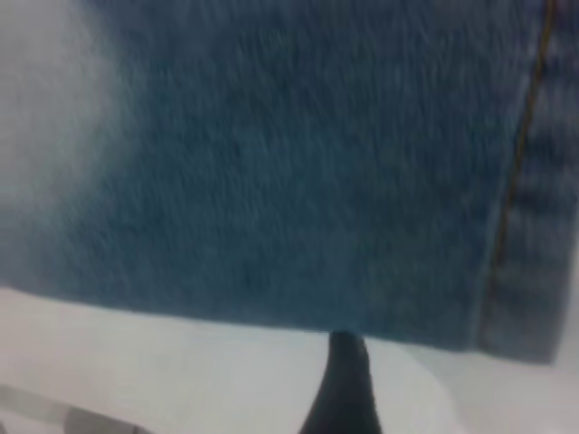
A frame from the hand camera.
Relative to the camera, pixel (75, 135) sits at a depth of 166 mm.
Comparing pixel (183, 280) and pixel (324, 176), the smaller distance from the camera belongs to pixel (324, 176).
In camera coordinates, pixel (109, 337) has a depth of 221 mm.
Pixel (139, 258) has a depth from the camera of 180 mm.
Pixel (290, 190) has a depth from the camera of 147 mm.
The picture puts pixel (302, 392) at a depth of 187 mm.
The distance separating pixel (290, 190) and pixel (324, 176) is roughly 11 mm.
